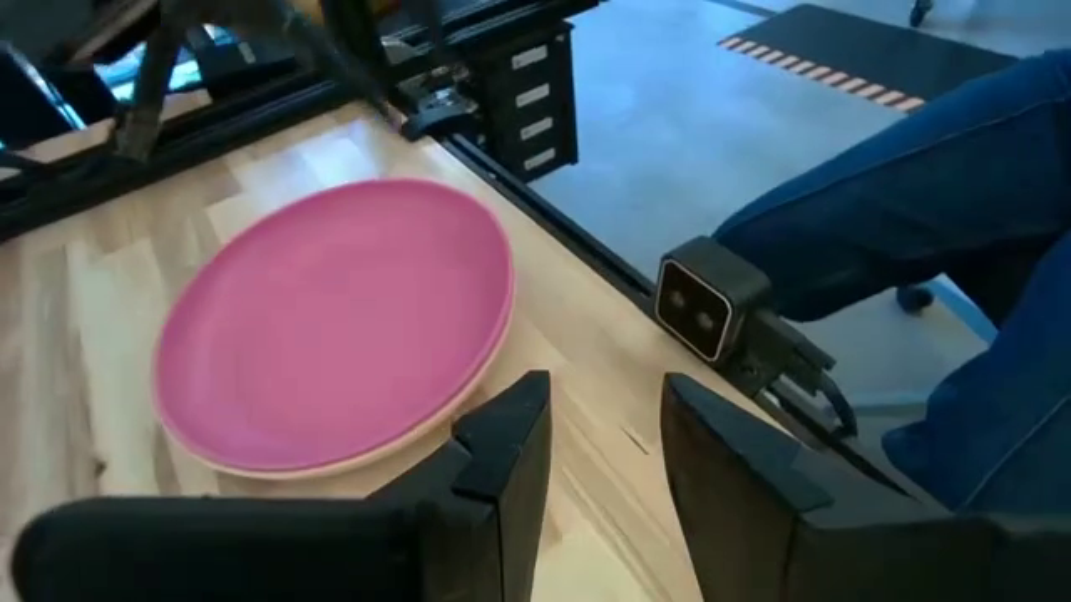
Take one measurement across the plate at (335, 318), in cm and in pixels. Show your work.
Real size ≈ 19.0 cm
Edges: (159, 417), (509, 242)
Size in the image = √((509 − 159)² + (417 − 242)²) = 391 px
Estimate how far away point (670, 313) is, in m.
0.275
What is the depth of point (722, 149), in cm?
152.4
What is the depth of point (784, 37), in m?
1.956
